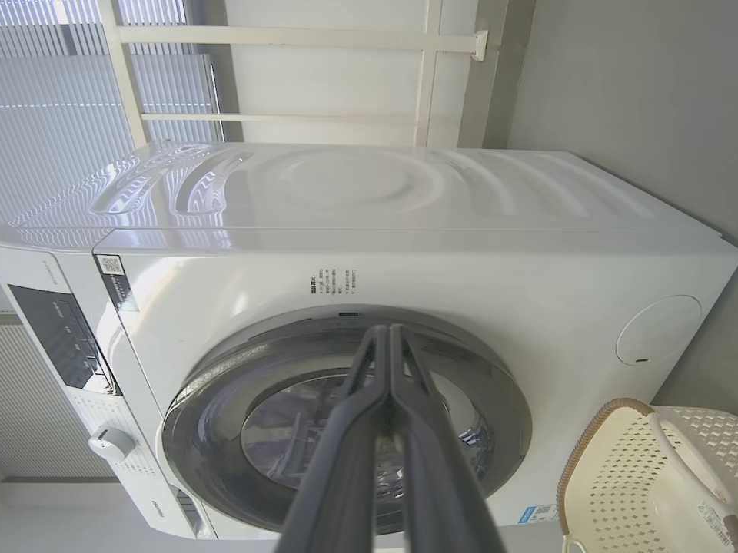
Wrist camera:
how far between point column 205, row 495 and point column 134, row 185
[mm]

about 399 mm

I need the actual distance from point column 123, row 306 to point column 532, row 55, not the on-screen one. [mm]

about 913 mm

How far away from the viewer does point column 648, row 279 sit? [mm]

about 365 mm

how far away is point column 134, row 185 from the camera in this shot
[mm]

about 459 mm

Checking: how far is point column 205, row 495 from my camera right now? [mm]

about 475 mm

I'm trying to figure out if point column 532, row 55 or point column 490, row 258 is closer to the camera. Which?

point column 490, row 258

How far is point column 123, row 306 from where the picture was taken? [mm]

about 363 mm

How far is point column 402, row 66 from me, looking through this camera? [mm]

about 940 mm

